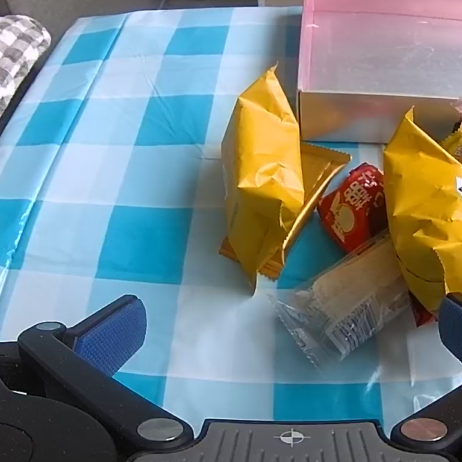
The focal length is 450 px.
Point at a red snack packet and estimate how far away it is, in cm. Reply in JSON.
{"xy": [354, 209], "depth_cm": 25.6}
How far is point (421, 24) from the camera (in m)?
0.42
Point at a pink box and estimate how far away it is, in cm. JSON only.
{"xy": [384, 46], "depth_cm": 39.9}
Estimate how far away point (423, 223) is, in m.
0.19
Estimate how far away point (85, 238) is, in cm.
27.0
